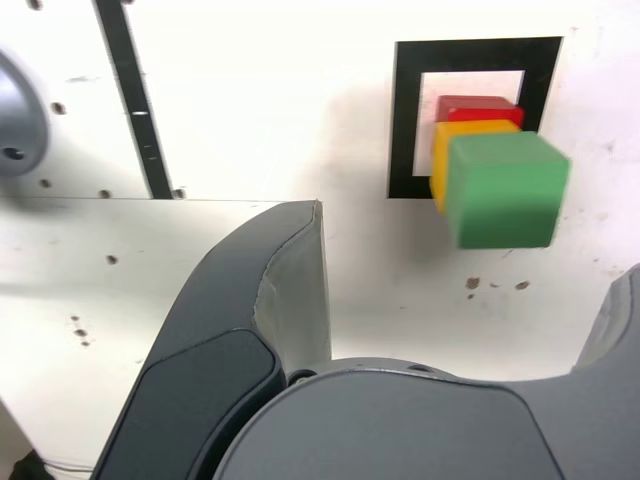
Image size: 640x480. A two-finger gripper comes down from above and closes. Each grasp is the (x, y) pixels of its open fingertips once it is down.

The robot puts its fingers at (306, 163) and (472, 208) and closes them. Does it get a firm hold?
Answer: No

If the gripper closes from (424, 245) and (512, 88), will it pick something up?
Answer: Yes

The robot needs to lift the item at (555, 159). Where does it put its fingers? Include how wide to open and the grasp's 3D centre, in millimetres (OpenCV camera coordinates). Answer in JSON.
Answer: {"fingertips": [[406, 166], [578, 203]], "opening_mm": 86, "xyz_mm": [85, -27, 189]}

